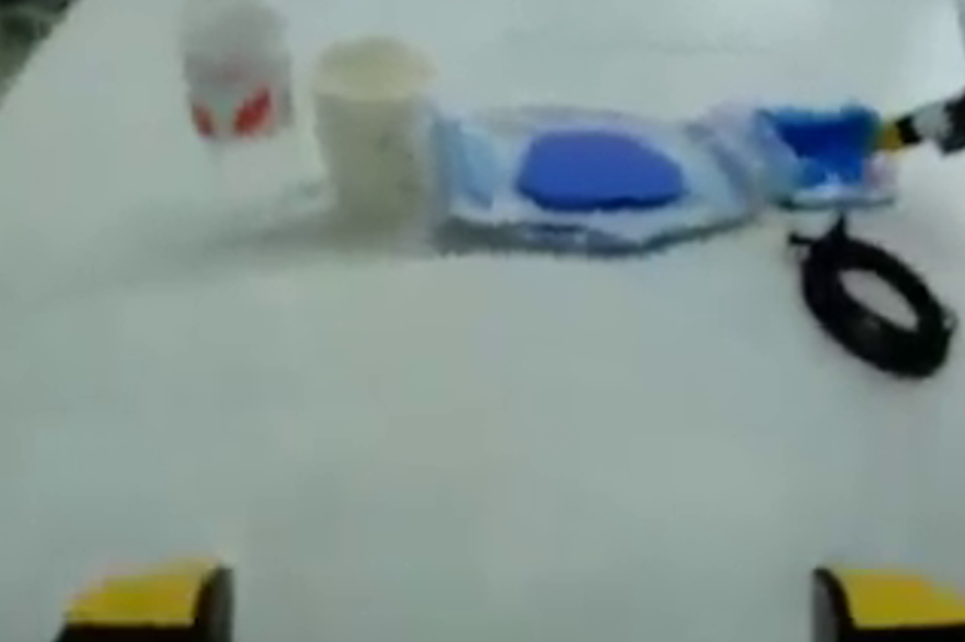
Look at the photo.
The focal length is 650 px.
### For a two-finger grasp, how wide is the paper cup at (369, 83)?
~58 mm

